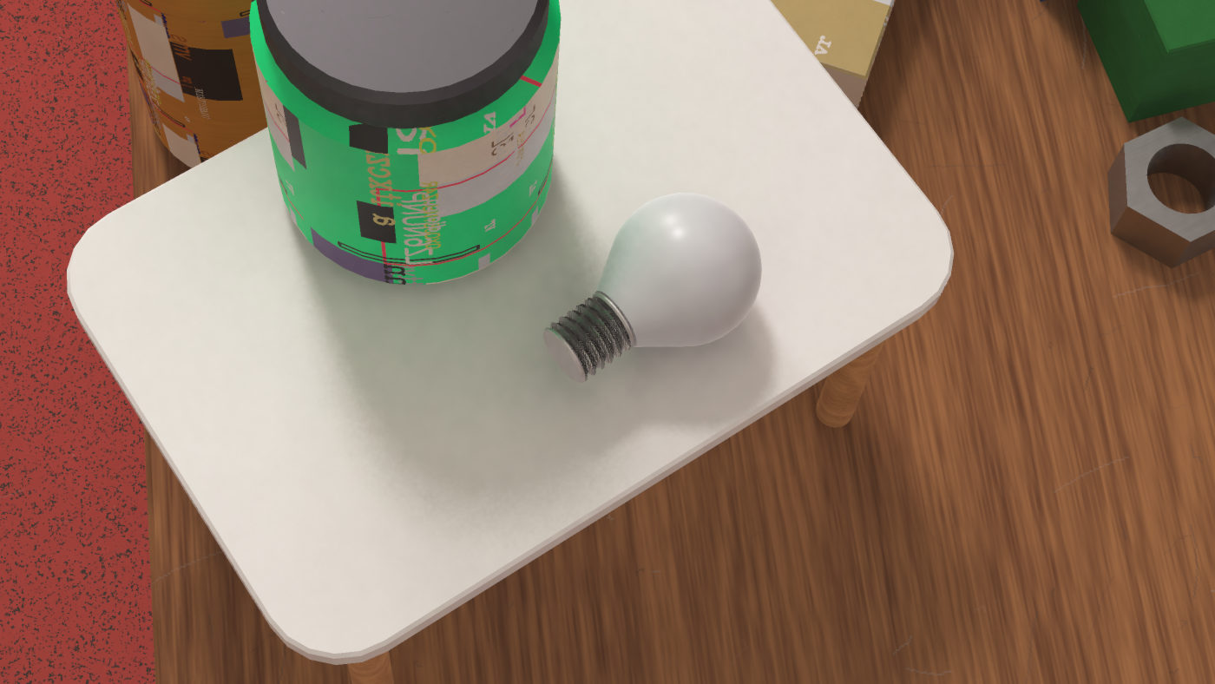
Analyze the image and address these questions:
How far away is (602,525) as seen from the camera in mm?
652

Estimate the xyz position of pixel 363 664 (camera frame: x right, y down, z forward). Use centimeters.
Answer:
(-6.4, 8.5, 56.8)

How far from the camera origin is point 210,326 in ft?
1.83

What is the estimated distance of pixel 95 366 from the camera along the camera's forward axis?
1399mm

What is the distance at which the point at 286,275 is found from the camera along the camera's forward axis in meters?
0.56

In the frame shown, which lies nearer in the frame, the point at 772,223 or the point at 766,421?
the point at 772,223

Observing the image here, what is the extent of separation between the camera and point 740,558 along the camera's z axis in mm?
650

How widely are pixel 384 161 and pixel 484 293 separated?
78 mm

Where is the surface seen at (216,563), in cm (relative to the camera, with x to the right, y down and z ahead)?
(-11.6, 6.6, 64.1)

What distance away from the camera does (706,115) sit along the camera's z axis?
0.59 m

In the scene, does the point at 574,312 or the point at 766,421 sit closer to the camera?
the point at 574,312

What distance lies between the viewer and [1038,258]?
69.4 centimetres

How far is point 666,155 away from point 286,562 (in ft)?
0.49

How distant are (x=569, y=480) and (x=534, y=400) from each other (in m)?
0.02

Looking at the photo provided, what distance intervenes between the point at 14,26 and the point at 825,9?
0.94 meters

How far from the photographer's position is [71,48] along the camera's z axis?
4.883 ft

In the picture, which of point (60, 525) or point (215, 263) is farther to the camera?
point (60, 525)

